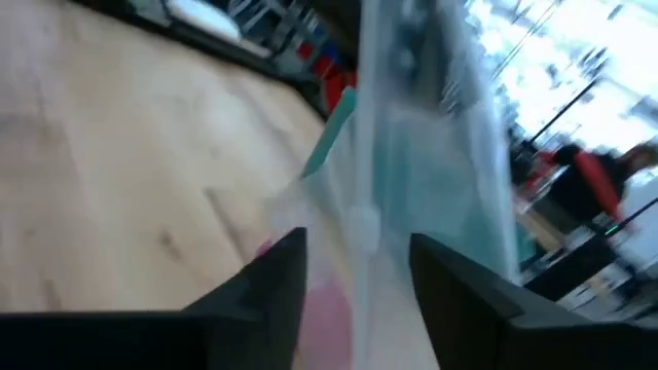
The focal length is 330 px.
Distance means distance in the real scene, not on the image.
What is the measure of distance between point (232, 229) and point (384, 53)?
0.218m

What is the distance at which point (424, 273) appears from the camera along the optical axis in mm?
93

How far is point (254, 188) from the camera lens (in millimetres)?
348

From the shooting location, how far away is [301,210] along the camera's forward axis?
0.371 metres

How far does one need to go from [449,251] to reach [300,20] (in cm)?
388.0

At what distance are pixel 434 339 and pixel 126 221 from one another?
0.708ft

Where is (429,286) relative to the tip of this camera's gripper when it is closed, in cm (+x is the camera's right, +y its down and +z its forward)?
(1.6, 0.8, -2.0)

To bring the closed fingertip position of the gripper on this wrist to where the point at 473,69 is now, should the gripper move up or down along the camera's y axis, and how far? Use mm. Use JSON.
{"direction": "up", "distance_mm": 53}

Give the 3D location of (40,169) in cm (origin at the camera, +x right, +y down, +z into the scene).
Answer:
(-18.9, -1.1, 21.5)

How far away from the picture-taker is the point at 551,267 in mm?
1598

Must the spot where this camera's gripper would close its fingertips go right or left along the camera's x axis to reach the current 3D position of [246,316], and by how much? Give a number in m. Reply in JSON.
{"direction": "left", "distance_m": 0.025}

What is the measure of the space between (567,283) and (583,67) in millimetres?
2513

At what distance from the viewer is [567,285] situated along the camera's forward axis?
1.559m

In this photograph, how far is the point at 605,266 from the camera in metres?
1.488

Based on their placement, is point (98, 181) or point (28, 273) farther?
point (98, 181)

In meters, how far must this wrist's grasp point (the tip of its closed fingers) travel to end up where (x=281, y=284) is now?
0.046

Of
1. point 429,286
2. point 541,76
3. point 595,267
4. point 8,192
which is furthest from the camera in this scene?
point 541,76

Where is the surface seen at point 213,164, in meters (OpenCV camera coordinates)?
(-0.119, -0.022, 0.336)

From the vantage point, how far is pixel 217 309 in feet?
0.190

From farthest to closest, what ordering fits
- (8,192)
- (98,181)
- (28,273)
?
(98,181) > (8,192) > (28,273)

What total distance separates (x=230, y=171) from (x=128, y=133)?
0.320ft

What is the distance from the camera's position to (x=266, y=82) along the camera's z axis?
645 millimetres

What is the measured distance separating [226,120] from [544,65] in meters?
3.744

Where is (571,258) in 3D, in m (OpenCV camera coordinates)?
(1.125, 0.338, 1.546)

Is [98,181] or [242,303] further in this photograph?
[98,181]

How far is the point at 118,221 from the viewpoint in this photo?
221mm

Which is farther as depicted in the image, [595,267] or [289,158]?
[595,267]
